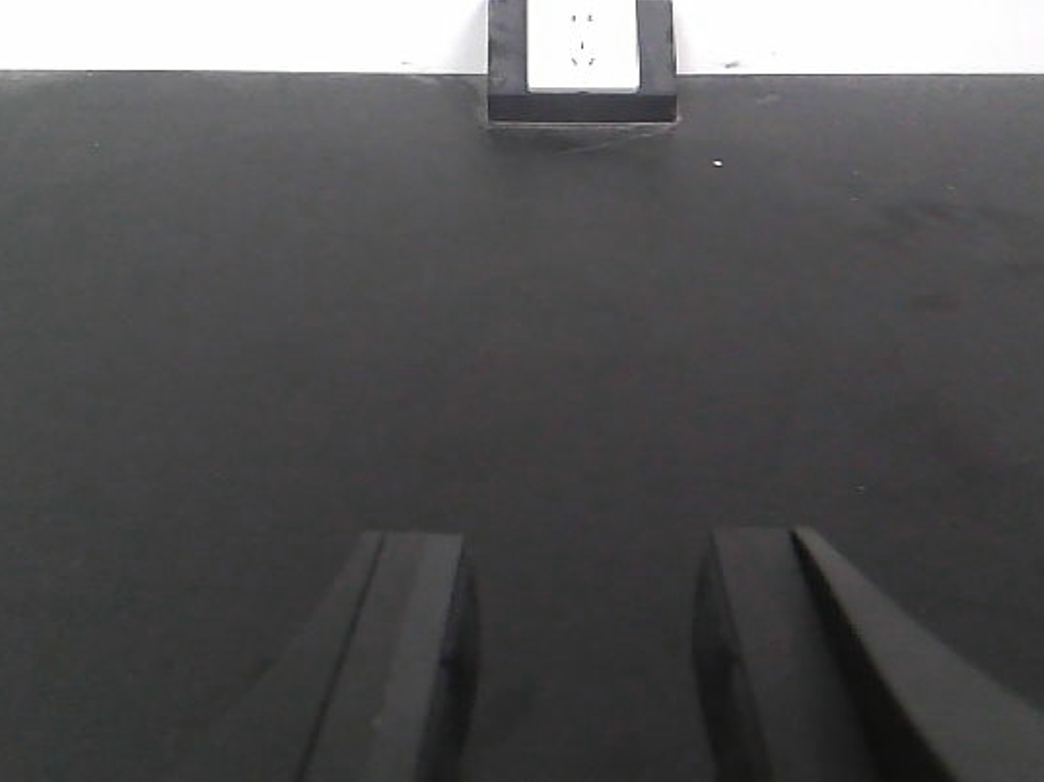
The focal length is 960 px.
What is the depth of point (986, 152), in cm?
70.6
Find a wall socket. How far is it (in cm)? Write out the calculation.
Position in the image: (580, 34)
Endpoints: (527, 42), (638, 42)
Span in pixels = 638 - 527 = 111 px
Actual span ≈ 8.4 cm
Distance = focal length · actual span / span in pixels = 960 · 8.4 / 111 = 72.6 cm
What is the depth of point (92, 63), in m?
0.785
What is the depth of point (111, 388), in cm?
49.5
